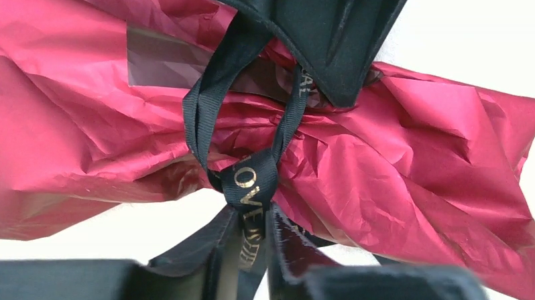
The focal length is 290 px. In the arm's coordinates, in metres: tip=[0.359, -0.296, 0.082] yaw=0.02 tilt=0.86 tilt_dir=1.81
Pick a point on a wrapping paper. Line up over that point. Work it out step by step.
Wrapping paper: pixel (68, 114)
Spot straight below the gripper: (280, 191)
Error right in the picture ≈ -0.079 m
Error up in the picture ≈ 0.045 m
Picture right, in the arm's axes = (cos(yaw), sin(yaw)) = (cos(0.02), sin(0.02)) = (1.000, 0.020)
Picture up, in the arm's axes = (-sin(yaw), cos(yaw)) = (-0.020, 1.000)
Move = error right × picture right + error up × picture up = -0.079 × (1.000, 0.020) + 0.045 × (-0.020, 1.000) = (-0.080, 0.043) m
Goal = tip + move = (0.359, -0.296) + (-0.080, 0.043) = (0.279, -0.253) m
Distance to move = √((-0.080)² + 0.043²) = 0.091 m
Lined up before the move (within 0.02 m)? 0.091 ≥ 0.02, so no
